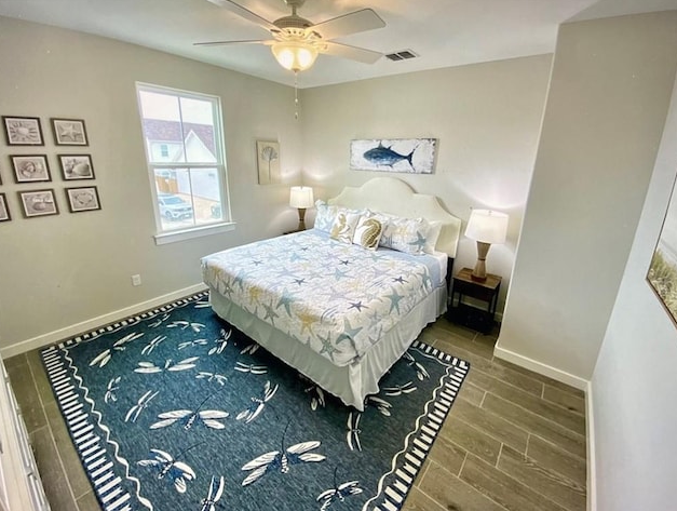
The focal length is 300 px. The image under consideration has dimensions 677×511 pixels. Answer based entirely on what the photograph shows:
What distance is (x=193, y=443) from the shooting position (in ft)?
5.86

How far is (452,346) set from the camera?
2749 millimetres

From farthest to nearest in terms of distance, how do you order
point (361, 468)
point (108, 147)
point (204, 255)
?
point (204, 255) > point (108, 147) > point (361, 468)

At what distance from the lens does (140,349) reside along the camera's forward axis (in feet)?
8.45

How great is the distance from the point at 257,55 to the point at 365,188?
181cm

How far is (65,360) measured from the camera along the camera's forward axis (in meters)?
2.43

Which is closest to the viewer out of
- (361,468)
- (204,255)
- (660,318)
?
(660,318)

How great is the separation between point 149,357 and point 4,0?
101 inches

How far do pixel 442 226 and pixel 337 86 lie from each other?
2263 mm

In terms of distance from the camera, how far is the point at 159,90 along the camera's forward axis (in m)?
2.95

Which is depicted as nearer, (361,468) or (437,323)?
(361,468)

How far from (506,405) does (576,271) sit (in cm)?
107

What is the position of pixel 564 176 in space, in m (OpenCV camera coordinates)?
(1.56, -0.55, 2.08)

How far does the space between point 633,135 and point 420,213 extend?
1.83 meters

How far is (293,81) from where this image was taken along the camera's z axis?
3883 millimetres

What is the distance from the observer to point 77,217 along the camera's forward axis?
2.61 metres

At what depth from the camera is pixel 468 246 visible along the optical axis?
128 inches

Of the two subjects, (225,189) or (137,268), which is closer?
(137,268)

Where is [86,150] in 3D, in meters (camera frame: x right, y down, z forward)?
(-2.15, -0.90, 2.58)

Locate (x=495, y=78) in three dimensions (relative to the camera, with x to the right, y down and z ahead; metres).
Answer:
(1.45, -1.64, 2.79)

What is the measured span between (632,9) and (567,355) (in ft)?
7.35

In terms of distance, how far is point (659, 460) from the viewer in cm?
101
